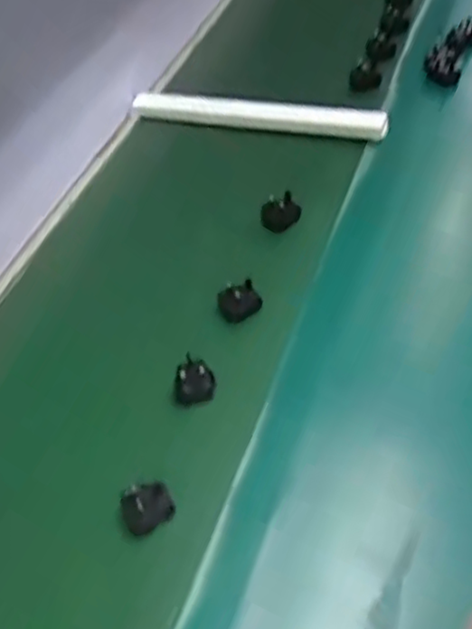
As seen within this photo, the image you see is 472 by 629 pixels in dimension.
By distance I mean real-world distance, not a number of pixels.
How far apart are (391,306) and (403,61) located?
1.553 feet

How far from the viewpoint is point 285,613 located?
575 mm

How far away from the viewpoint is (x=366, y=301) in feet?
3.633

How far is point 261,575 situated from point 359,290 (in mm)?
607

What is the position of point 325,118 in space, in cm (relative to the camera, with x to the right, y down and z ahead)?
(13.8, -30.2, 108.5)

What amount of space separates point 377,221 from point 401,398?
0.300m

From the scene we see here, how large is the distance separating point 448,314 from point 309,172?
0.326 m

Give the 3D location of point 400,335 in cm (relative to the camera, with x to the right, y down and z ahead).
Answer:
(26.9, 3.7, 111.8)

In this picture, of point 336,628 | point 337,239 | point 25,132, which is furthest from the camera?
point 25,132

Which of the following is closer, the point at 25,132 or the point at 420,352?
the point at 420,352

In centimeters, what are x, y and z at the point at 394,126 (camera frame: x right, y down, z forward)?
(29.5, -34.8, 129.7)

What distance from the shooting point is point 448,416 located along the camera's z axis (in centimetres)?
114.2

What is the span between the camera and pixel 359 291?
1102 mm

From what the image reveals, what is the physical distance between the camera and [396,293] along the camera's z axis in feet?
3.649

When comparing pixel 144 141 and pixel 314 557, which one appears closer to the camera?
pixel 314 557

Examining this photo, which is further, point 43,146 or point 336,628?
point 43,146

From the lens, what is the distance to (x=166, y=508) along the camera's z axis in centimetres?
66.5

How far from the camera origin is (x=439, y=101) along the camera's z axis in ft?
4.270

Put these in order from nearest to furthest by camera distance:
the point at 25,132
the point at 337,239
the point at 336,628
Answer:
1. the point at 336,628
2. the point at 337,239
3. the point at 25,132

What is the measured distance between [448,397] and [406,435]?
0.096 meters

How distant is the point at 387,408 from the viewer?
116.4cm

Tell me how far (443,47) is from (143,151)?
21.21 inches

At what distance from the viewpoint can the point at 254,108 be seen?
3.706 feet
